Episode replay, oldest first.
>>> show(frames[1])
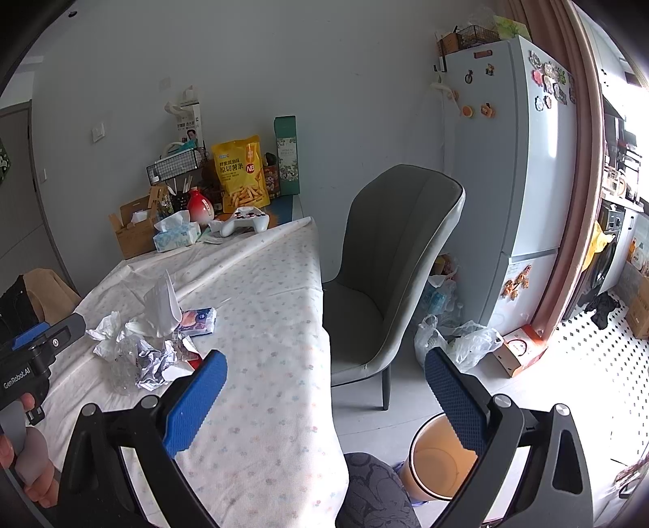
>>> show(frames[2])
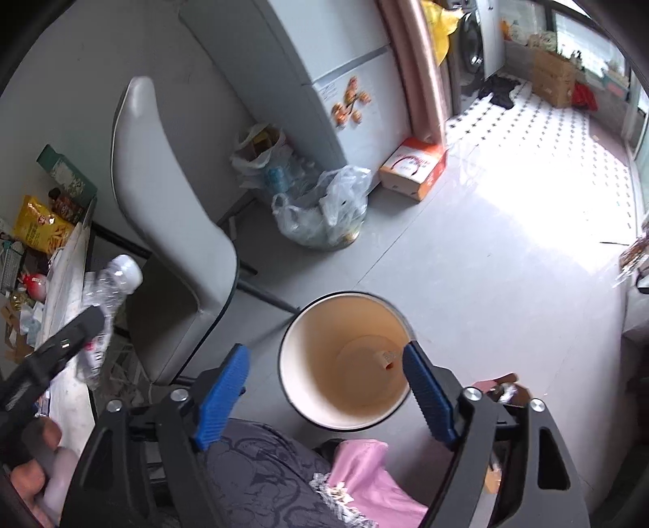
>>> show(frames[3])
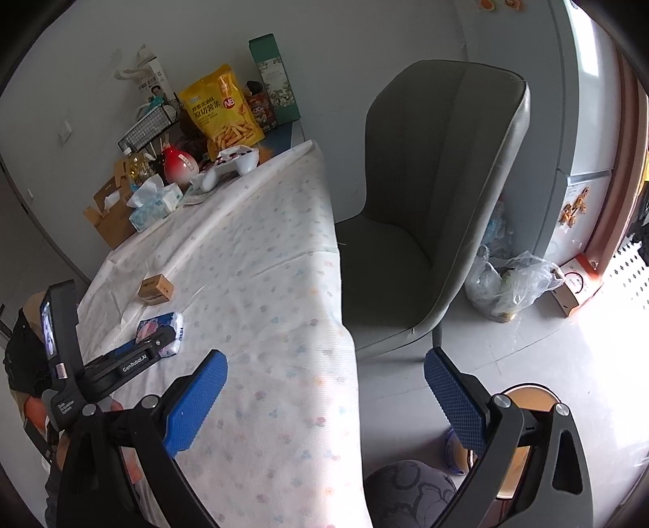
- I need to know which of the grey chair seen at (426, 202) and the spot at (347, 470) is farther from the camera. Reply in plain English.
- The grey chair seen at (426, 202) is further.
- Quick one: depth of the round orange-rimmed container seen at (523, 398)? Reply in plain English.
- About 36.8 cm.
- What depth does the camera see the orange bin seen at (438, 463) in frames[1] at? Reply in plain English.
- Close to 53.3 cm.
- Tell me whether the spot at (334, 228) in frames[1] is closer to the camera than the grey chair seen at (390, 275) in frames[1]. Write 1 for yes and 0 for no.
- 0
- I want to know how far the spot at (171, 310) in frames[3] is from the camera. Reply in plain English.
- I'd say 28.4 cm.
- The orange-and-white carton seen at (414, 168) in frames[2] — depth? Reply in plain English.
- Roughly 88.8 cm from the viewpoint.
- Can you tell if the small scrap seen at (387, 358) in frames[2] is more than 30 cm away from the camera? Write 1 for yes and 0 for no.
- 1
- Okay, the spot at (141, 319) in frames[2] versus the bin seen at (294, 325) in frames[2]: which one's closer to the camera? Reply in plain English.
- That would be the bin seen at (294, 325) in frames[2].
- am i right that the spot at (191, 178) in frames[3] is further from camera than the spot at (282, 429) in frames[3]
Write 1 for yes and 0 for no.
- 1
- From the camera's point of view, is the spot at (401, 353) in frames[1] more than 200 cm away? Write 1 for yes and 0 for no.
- 0
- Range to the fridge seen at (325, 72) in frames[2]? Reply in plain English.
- 55.4 cm from the camera.
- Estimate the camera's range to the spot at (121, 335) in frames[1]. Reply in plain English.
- Maybe 31.6 cm.
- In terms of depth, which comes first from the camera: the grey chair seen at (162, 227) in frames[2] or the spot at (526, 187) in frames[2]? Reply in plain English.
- I'd say the grey chair seen at (162, 227) in frames[2].
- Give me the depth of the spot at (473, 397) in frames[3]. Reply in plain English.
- 6.7 cm.
